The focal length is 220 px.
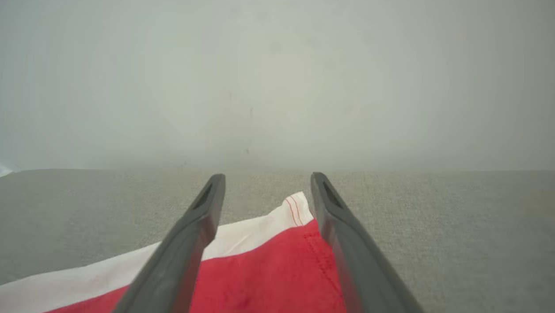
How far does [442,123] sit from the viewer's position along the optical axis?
339 millimetres

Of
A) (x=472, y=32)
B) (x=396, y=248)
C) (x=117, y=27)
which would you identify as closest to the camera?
(x=396, y=248)

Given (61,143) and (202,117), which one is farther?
(61,143)

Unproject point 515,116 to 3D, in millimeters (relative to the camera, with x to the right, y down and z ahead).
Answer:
(355, -60, 311)

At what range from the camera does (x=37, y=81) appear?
1.491ft

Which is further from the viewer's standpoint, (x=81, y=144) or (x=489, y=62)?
(x=81, y=144)

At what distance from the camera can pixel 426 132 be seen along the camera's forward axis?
1.158 ft

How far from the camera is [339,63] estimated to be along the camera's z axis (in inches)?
12.60

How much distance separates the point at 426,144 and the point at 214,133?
38.7cm

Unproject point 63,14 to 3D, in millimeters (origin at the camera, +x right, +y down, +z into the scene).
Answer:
(-379, -251, 354)

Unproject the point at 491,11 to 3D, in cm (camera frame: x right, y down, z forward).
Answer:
(26.1, -17.6, 24.9)

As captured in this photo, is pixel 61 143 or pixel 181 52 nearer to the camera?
pixel 181 52

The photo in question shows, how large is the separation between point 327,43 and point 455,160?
0.975 ft

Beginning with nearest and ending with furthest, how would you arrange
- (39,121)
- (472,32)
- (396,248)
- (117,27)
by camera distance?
(396,248), (472,32), (117,27), (39,121)

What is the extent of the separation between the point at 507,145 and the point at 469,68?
15.6 cm

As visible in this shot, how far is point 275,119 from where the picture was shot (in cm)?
39.4

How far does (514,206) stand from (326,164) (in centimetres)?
26.4

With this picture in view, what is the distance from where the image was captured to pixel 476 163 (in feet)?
1.203

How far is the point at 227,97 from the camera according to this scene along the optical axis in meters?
0.388

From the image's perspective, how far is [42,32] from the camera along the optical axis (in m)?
0.382

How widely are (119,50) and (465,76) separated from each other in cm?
55.4

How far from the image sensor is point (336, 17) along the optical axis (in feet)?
0.945

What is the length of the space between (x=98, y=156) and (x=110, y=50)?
0.314 meters
